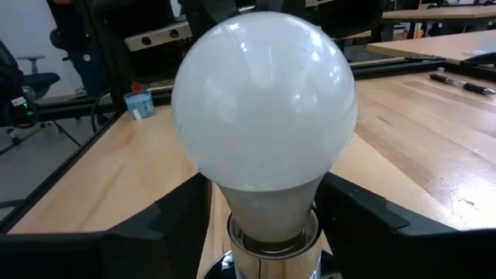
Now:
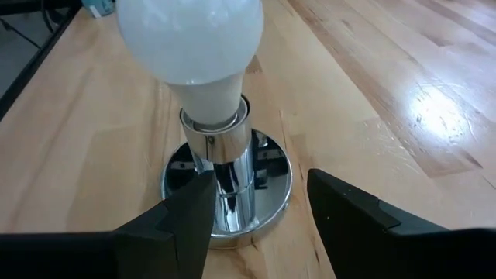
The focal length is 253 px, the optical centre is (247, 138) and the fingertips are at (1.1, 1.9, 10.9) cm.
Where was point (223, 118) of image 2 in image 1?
[287, 236]
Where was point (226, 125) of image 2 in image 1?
[290, 246]
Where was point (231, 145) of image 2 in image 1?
[295, 276]
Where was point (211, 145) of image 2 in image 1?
[265, 272]
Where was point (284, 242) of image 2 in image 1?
out of view
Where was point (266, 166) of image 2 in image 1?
out of view
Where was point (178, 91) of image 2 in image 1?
[234, 197]
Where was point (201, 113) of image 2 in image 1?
[259, 229]
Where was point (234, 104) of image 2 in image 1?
[303, 217]
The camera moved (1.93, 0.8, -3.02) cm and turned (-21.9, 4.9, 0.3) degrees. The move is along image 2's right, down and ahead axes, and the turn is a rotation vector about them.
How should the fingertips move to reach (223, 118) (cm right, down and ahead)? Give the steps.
In image 1: (287, 236)
Lens distortion: small
Without the rotation = (287, 236) rotated by (21.9, -4.9, -0.3) degrees = (263, 134)
Shift in x = 263 − 223 = 40 px
Pixels from centre = 263 − 247 = 16 px
Depth = (focal length × move right − pixels from centre × move ahead) ÷ shift = (253 × 1.93 − 16 × (-3.02)) ÷ 40 = (488.29 − (-48.32)) ÷ 40 = 536.61 ÷ 40 = 13.4 cm
Right of the camera = (x − centre x) × depth ÷ focal length = (223 − 247) × 13.4 ÷ 253 = -1.3 cm
Down from the camera = (y − centre y) × depth ÷ focal length = (118 − 138) × 13.4 ÷ 253 = -1.1 cm
Offset = (right, down, depth) − fingertips = (-1.3, -1.1, 13.4) − (1.1, 1.9, 10.9) = (-2.4, -3.0, 2.5) cm
Would closing now pinch that exact spot? no
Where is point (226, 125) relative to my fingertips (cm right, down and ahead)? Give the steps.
In image 1: (290, 246)
Lens distortion: small
Without the rotation = (290, 246) rotated by (21.9, -4.9, -0.3) degrees = (266, 143)
Shift in x = 266 − 226 = 40 px
Pixels from centre = 266 − 247 = 19 px
Depth = (focal length × move right − pixels from centre × move ahead) ÷ shift = (253 × 1.93 − 19 × (-3.02)) ÷ 40 = (488.29 − (-57.38)) ÷ 40 = 545.67 ÷ 40 = 13.6 cm
Right of the camera = (x − centre x) × depth ÷ focal length = (226 − 247) × 13.6 ÷ 253 = -1.1 cm
Down from the camera = (y − centre y) × depth ÷ focal length = (125 − 138) × 13.6 ÷ 253 = -0.7 cm
Offset = (right, down, depth) − fingertips = (-1.1, -0.7, 13.6) − (1.1, 1.9, 10.9) = (-2.2, -2.6, 2.7) cm
Would closing now pinch that exact spot? no
